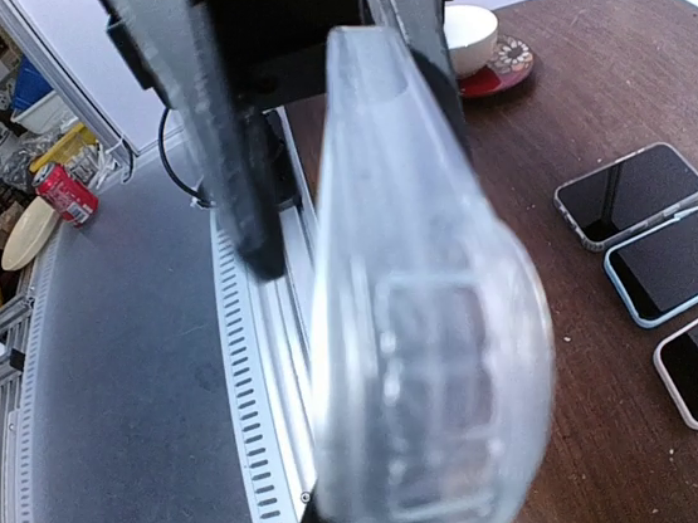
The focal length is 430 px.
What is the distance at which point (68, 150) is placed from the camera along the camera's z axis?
72.9 cm

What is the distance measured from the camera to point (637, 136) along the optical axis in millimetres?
367

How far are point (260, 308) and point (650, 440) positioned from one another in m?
0.356

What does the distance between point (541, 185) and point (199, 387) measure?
38.2cm

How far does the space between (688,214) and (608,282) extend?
4.24 inches

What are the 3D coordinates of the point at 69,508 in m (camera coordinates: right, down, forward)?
(-0.316, 0.274, 0.352)

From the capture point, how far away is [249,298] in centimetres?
42.0

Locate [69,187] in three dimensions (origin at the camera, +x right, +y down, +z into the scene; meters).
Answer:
(-0.447, -0.116, 0.576)

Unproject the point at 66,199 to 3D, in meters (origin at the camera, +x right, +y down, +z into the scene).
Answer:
(-0.454, -0.098, 0.576)

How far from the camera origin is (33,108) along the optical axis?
68.0 centimetres

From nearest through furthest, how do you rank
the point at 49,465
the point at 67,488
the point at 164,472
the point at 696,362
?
the point at 696,362 → the point at 164,472 → the point at 67,488 → the point at 49,465

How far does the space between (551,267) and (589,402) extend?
119 millimetres

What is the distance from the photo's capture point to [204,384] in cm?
38.1

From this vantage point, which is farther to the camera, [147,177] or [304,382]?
[147,177]

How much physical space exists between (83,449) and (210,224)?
1.021ft

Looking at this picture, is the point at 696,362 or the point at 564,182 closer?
the point at 696,362

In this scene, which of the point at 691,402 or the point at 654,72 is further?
the point at 654,72

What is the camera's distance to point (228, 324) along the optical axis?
1.344 feet

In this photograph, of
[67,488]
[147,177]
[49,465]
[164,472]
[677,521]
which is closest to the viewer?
[677,521]

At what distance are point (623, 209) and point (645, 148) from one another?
8.8cm

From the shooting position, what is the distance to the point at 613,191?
1.096ft

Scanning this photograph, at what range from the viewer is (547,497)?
24.0 centimetres

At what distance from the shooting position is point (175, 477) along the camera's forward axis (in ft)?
1.108
